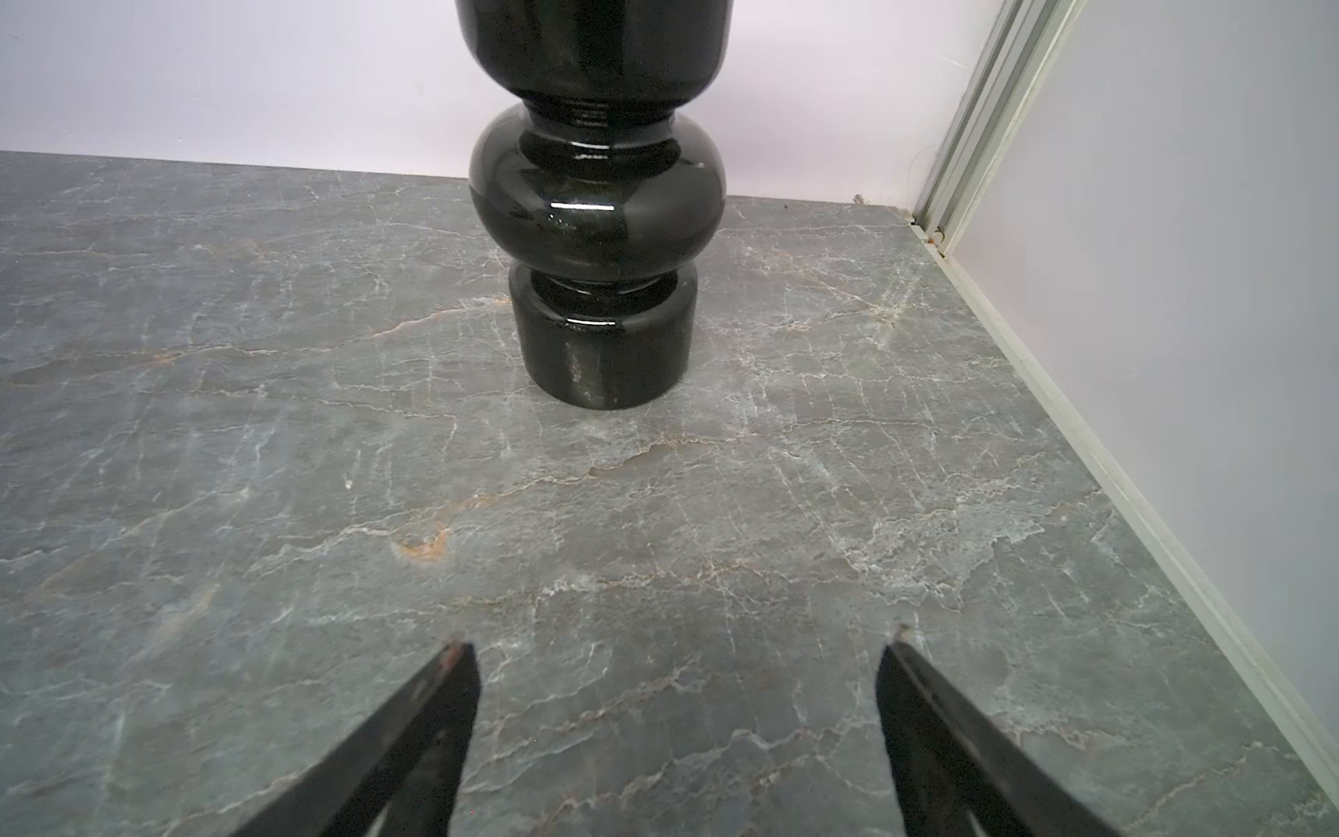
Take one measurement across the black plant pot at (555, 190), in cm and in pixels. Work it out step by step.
True size ≈ 9.5 cm
Opposite edges: (474, 204), (724, 204)
Apparent size = 724 - 474 = 250 px
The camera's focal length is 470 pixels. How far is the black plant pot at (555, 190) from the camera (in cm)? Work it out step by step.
Distance from the camera = focal length * true size / apparent size = 470 * 9.5 / 250 = 17.9 cm
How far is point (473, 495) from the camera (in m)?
0.200
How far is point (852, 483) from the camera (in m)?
0.218
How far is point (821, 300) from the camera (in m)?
0.310
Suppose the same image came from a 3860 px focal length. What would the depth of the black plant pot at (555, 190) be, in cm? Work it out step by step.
Distance from the camera = focal length * true size / apparent size = 3860 * 9.5 / 250 = 146.7 cm
